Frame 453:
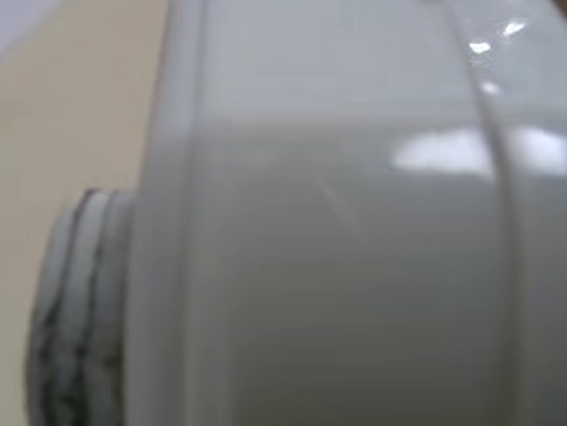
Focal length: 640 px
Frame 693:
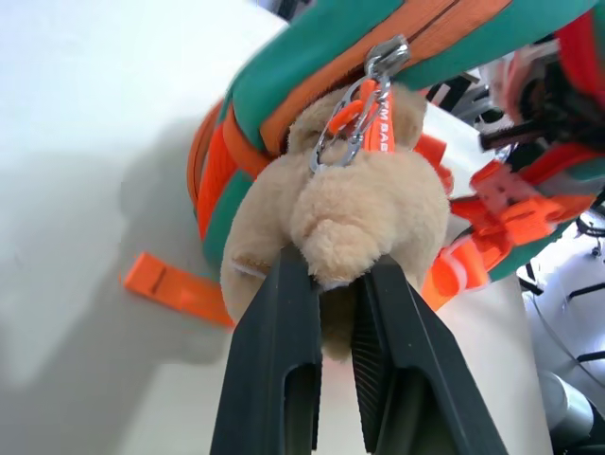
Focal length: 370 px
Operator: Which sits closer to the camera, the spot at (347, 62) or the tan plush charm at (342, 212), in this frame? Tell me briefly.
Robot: That's the tan plush charm at (342, 212).
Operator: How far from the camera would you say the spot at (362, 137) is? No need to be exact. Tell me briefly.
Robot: 4 inches, roughly.
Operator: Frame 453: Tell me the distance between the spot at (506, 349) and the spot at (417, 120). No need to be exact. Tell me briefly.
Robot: 1 inch or so.
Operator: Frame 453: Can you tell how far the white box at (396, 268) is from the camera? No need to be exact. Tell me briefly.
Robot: It's 2 inches away.
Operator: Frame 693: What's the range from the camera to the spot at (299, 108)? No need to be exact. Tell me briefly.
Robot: 5 inches from the camera.
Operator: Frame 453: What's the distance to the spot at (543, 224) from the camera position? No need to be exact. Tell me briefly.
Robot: I'd estimate 2 inches.
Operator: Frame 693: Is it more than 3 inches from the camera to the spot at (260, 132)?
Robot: Yes
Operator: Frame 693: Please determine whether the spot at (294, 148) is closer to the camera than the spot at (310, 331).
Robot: No
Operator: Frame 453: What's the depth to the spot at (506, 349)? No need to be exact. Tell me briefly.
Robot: 2 inches, roughly.
